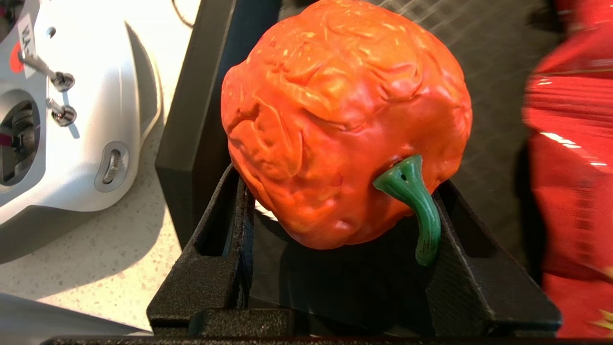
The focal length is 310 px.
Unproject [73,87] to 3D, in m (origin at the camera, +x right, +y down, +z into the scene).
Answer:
(-0.133, -0.049, 0.174)

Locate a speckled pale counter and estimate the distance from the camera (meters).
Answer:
[95, 249], 0.215 meters

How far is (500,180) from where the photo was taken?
16.3 cm

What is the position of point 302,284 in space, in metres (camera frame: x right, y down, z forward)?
(-0.003, 0.065, 0.178)

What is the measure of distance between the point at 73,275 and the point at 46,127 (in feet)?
0.36

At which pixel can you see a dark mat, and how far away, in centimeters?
(488, 72), 17.4 centimeters

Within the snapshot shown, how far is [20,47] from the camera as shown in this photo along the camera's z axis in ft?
0.59

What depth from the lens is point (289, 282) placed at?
0.18 m

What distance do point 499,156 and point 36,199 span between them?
0.25 metres

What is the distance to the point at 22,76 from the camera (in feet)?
0.59

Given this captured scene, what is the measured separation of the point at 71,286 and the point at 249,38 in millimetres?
212

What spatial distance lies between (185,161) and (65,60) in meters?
0.09

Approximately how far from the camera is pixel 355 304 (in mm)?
171

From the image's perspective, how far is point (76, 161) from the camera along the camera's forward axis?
0.17 m

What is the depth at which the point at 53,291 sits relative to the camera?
0.706 ft

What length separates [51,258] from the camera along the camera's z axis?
0.728 ft
